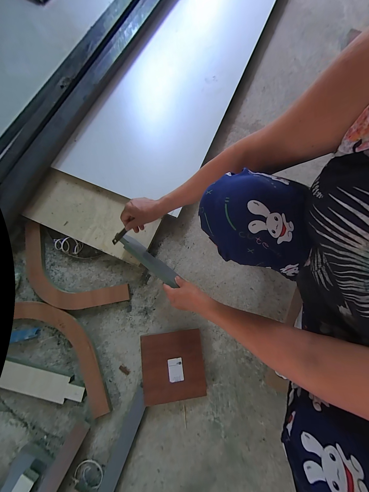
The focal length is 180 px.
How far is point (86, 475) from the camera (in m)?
0.490
